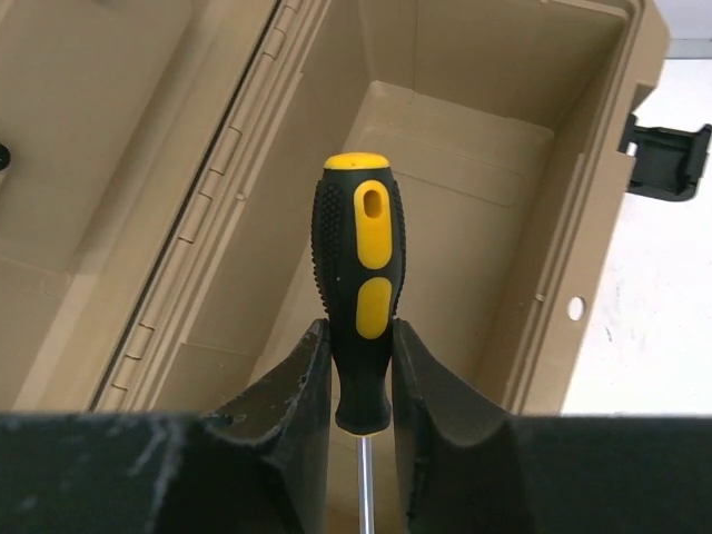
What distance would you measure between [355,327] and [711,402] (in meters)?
0.430

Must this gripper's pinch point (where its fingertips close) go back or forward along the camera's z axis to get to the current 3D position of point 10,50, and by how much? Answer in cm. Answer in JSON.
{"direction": "forward", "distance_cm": 4.8}

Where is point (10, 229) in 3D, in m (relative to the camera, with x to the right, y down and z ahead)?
(-0.156, -0.017, 0.219)

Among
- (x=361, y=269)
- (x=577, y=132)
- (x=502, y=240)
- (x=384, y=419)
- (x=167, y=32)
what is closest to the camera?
(x=384, y=419)

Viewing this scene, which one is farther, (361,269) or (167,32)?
(167,32)

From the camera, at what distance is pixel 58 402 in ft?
0.903

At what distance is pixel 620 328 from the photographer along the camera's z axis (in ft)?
1.413

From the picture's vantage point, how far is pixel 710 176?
17.75 inches

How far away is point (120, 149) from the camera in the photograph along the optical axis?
0.866 ft

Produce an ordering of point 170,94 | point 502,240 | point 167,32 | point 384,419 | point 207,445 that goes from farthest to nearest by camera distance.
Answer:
point 502,240, point 170,94, point 167,32, point 384,419, point 207,445

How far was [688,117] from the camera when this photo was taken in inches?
18.34

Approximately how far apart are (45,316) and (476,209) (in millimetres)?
360

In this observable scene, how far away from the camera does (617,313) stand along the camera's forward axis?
434mm

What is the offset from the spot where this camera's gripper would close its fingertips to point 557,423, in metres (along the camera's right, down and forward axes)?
(0.012, -0.008, -0.116)

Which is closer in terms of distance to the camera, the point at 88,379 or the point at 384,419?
the point at 384,419

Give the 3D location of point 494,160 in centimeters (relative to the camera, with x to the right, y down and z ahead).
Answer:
(13.7, -10.5, 47.3)

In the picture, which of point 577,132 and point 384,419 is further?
point 577,132

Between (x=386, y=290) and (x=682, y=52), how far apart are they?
52.8cm

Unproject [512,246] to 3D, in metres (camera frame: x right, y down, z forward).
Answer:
(0.149, -0.020, 0.453)

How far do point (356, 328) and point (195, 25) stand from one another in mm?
254

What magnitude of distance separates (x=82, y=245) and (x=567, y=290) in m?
0.278

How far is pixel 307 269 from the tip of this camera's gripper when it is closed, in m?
0.321

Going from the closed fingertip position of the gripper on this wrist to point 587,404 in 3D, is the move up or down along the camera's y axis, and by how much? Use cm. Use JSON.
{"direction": "down", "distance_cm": 10.3}

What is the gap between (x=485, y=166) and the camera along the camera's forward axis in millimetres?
472

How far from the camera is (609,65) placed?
32.7cm

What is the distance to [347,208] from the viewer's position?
0.399 ft

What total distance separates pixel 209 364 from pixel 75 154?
0.169 meters
